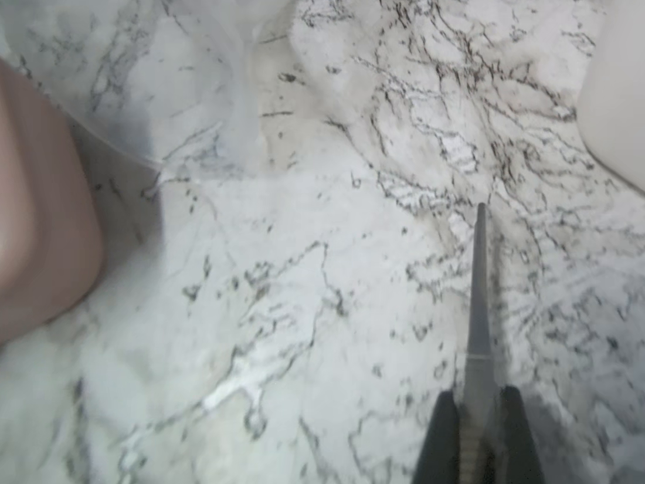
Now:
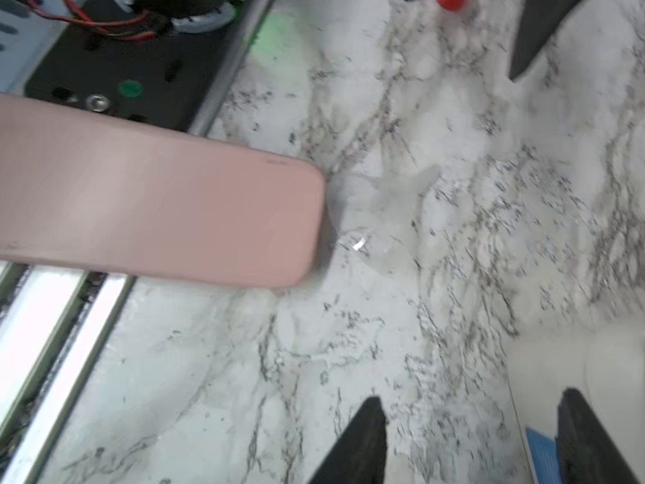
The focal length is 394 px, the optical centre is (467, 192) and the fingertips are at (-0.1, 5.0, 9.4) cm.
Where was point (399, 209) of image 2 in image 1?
[252, 73]
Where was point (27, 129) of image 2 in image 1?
out of view
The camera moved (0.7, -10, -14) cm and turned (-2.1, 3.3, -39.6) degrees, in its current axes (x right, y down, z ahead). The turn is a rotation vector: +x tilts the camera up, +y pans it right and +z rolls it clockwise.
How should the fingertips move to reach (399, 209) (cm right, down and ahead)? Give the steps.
In image 1: (252, 73)
Lens distortion: small
Without the rotation = (252, 73) rotated by (2.1, -3.3, 39.6) degrees = (357, -68)
Disparity in y = -68 - 209 = -277 px
Pixels from centre = -68 - 192 = -260 px
Depth = (focal length × move down - pixels from centre × move ahead) / disparity = (394 × (-10) - (-260) × (-14)) / (-277) = (-3940 - 3640) / (-277) = -7580 / (-277) = 27.4 cm
Right of the camera = (x - centre x) × depth / focal length = (399 - 467) × 27.4 / 394 = -4.7 cm
Down from the camera = (y - centre y) × depth / focal length = (209 - 192) × 27.4 / 394 = 1.2 cm
Offset = (right, down, depth) - fingertips = (-4.7, 1.2, 27.4) - (-0.1, 5.0, 9.4) = (-4.6, -3.8, 18.0) cm
Is that point where the fingertips would close? no
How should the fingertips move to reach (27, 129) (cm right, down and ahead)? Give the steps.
In image 1: out of view, so can't triangulate
Depth ≈ 17.8 cm
Right of the camera ≈ -19.9 cm
Down from the camera ≈ -2.6 cm
Offset = (right, down, depth) - fingertips = (-19.9, -2.6, 17.8) - (-0.1, 5.0, 9.4) = (-19.8, -7.6, 8.4) cm
Is that point where the fingertips would close? no
